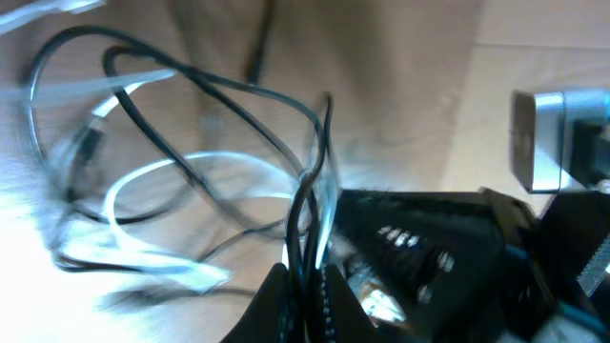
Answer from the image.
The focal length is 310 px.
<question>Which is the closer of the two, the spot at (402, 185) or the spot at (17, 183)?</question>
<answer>the spot at (17, 183)</answer>
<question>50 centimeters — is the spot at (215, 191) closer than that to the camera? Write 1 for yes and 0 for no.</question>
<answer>1</answer>
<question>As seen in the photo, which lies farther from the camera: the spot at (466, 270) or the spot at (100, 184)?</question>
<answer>the spot at (100, 184)</answer>
